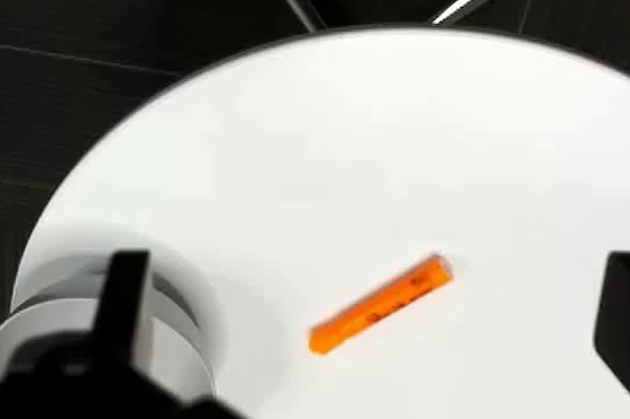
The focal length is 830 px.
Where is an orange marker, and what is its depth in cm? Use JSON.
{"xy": [429, 275], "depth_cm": 57.2}
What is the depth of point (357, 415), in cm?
66.5
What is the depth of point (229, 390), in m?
0.669
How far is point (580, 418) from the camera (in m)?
0.635
